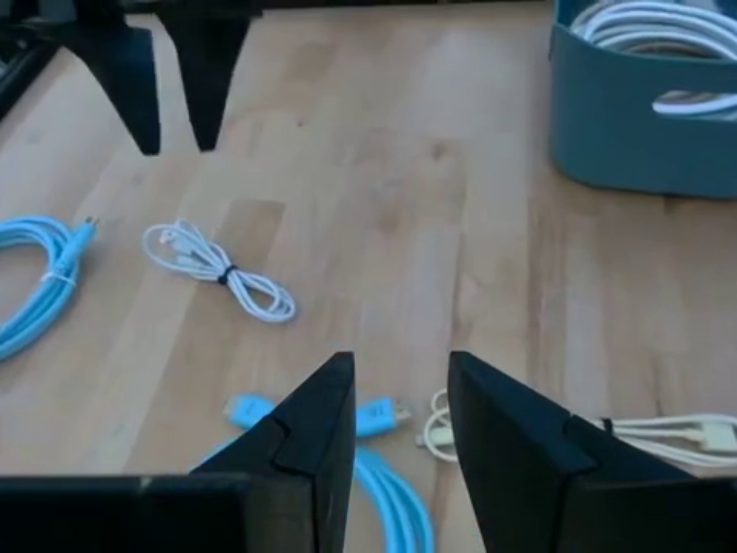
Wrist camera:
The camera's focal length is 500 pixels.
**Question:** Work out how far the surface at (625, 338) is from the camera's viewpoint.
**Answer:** 31.0 centimetres

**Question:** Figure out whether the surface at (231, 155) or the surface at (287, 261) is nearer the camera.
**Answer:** the surface at (287, 261)

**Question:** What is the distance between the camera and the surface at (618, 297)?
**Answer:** 32.5 centimetres

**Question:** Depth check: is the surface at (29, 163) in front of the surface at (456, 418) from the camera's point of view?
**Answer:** no

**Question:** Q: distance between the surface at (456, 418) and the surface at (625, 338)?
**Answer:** 25.3 centimetres

